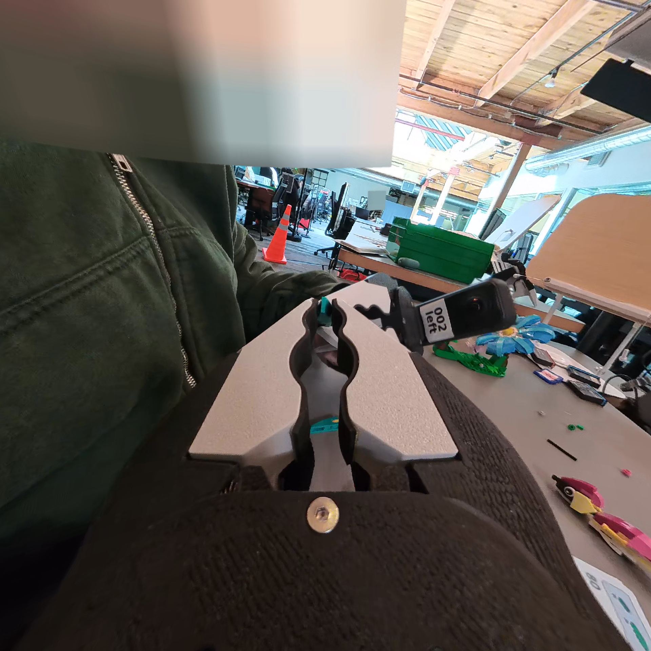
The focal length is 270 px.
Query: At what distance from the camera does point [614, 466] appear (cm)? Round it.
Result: I'd say 34 centimeters.
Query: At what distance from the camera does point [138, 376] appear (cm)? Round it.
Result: I'd say 16 centimeters.
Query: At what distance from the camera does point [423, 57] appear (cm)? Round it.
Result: I'd say 418 centimeters.
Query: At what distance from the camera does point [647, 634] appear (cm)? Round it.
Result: I'd say 18 centimeters.
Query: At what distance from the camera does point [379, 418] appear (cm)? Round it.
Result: I'd say 7 centimeters.
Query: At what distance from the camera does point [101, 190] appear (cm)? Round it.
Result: I'd say 16 centimeters.
